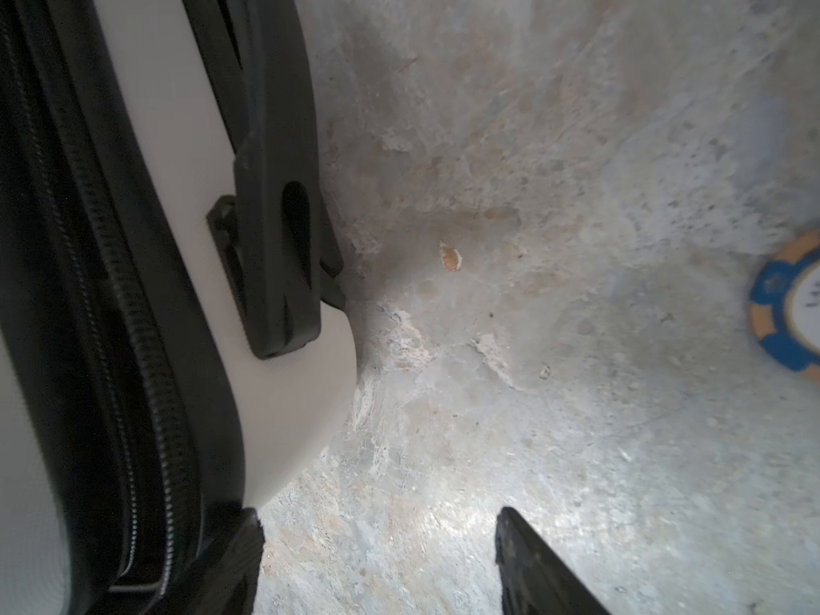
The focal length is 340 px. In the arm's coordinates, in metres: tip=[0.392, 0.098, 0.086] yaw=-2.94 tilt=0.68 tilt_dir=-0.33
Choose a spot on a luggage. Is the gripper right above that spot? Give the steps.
Luggage: pixel (65, 494)
Spot straight below the gripper: (457, 431)
Error right in the image ≈ -0.056 m
Error up in the image ≈ 0.014 m, ignoring height (the point only appears below the landing spot because of the viewpoint)
Image right, in the arm's axes = (cos(yaw), sin(yaw)) = (cos(-2.94), sin(-2.94)) = (-0.980, -0.200)
Image up, in the arm's axes = (-sin(yaw), cos(yaw)) = (0.200, -0.980)
Move = error right × image right + error up × image up = -0.056 × (-0.980, -0.200) + 0.014 × (0.200, -0.980) = (0.058, -0.003) m
Goal = tip + move = (0.392, 0.098) + (0.058, -0.003) = (0.450, 0.095) m
Distance to move = √(0.058² + (-0.003)²) = 0.058 m
Lined up (within 0.02 m)? 0.058 ≥ 0.02, so no
